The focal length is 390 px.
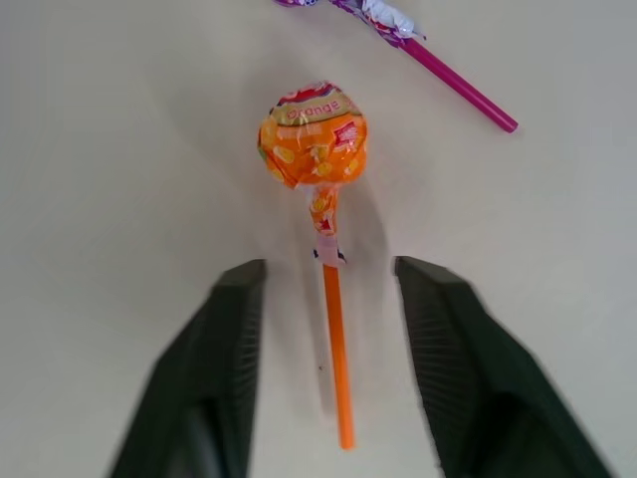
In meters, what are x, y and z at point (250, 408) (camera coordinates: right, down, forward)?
(-0.012, 0.032, 0.073)

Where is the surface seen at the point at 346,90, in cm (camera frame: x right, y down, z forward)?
(0.9, -3.9, 10.3)

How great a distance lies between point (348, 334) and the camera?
0.112 metres

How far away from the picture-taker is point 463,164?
0.351 ft

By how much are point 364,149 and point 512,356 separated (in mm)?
52

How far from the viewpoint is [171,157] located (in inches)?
4.02

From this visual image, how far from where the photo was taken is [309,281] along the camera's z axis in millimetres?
109

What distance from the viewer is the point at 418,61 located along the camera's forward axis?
10.4cm

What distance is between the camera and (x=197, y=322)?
7.1 centimetres

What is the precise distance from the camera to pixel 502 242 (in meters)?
0.109

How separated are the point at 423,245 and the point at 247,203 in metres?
0.049

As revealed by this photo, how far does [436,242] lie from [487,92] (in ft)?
0.143

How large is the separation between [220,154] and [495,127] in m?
0.075

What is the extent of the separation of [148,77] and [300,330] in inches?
3.08

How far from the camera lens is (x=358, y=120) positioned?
86mm

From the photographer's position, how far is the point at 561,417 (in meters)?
0.061

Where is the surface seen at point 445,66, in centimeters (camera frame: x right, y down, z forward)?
(3.5, -4.6, 10.4)

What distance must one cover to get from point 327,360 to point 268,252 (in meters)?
0.035
